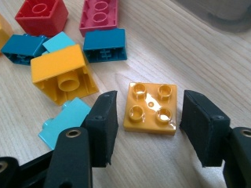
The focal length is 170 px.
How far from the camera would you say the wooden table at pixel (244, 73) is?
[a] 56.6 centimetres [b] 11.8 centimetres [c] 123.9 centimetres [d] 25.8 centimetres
b

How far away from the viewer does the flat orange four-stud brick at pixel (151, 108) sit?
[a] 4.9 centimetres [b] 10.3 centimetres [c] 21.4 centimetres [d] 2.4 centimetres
b

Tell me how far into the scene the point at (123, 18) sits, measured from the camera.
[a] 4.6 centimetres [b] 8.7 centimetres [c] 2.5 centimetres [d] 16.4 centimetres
d

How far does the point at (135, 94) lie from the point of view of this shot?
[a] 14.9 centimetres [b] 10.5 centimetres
b

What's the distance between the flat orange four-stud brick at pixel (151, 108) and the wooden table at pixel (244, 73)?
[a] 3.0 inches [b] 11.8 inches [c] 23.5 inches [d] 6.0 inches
a

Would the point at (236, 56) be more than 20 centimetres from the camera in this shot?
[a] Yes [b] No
b

